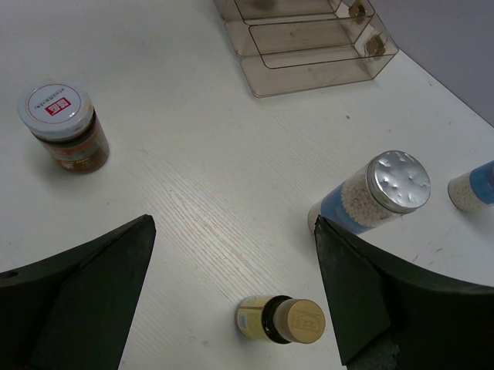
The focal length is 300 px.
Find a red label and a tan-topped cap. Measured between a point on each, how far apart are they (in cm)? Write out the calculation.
Red label: pixel (60, 104), depth ≈ 28.1 cm
Tan-topped cap: pixel (299, 317), depth ≈ 20.1 cm
Offset in the image plane ≈ 26.8 cm
Depth offset = 28.1 - 20.1 = 8.0 cm
Straight-line distance = √(offset in the image plane² + depth offset²) = √(26.8² + 8.0²) = 28.0 cm
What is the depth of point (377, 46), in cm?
49.0
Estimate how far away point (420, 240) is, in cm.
42.2
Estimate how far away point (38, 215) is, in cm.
33.0
